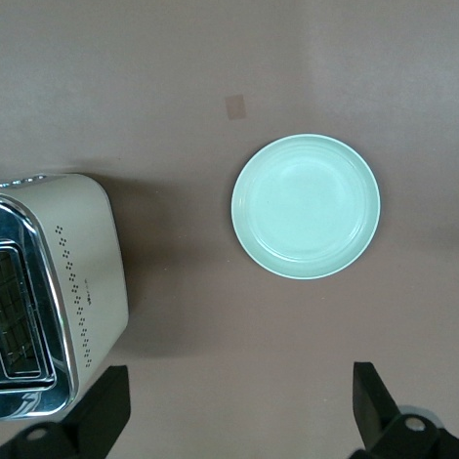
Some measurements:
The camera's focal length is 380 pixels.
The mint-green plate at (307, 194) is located 0.375 m from the end effector's fingertips.
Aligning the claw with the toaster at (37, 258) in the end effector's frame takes 0.210 m left and 0.017 m up.
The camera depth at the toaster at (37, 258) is 0.359 m.
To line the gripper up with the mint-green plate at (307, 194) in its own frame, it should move 0.063 m right and 0.077 m up.
